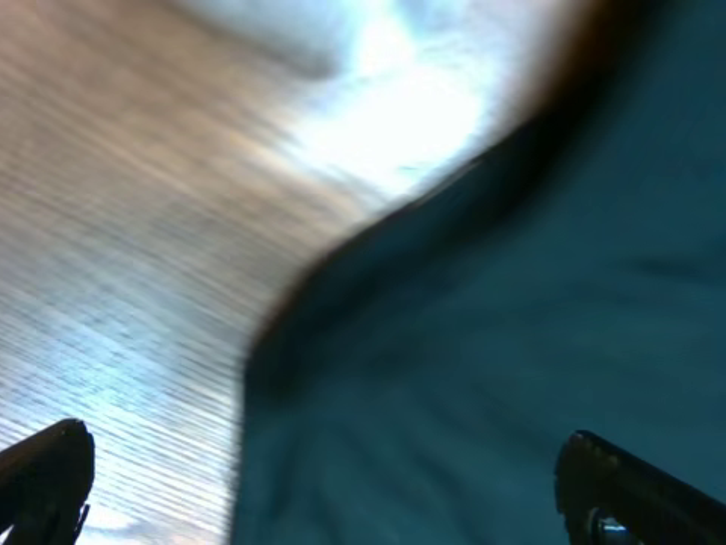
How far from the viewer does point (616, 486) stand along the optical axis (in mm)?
79

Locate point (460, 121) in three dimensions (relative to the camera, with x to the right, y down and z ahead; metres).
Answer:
(0.030, -0.047, 0.156)

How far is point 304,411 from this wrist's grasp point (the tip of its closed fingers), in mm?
88

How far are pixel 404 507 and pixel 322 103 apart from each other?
0.16 meters

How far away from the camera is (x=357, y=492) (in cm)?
19.7

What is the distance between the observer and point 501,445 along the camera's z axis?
0.20 m

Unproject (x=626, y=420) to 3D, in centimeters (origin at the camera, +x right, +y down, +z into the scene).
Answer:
(10.9, 6.1, 20.9)

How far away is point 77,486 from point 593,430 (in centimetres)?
19.3

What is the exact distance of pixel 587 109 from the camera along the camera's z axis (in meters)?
0.16

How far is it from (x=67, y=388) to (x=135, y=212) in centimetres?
6.7

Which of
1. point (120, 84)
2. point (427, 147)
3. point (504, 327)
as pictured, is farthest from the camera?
point (504, 327)

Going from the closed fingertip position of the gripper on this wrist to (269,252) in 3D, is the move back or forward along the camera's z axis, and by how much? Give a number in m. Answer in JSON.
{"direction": "forward", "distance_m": 0.063}

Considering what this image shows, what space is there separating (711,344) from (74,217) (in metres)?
0.24

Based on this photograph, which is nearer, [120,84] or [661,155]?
[120,84]

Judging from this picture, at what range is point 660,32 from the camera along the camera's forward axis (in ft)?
0.51

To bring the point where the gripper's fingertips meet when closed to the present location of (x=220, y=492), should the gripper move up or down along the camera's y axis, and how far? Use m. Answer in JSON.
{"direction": "down", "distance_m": 0.051}

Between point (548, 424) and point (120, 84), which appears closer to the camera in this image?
point (120, 84)

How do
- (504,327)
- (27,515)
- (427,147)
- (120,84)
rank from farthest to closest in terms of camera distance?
(504,327) > (427,147) > (120,84) > (27,515)

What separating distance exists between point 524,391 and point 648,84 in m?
0.12

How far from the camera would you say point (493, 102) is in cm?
15.6

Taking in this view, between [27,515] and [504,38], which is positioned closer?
[27,515]

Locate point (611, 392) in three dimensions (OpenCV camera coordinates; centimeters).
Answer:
(9.9, 4.8, 20.3)

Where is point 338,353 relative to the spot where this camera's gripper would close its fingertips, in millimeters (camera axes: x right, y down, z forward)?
(-1, -5, 80)

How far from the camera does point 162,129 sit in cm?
14.0

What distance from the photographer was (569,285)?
18.2cm

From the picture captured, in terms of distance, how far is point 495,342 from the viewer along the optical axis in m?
0.18

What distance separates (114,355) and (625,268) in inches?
7.16
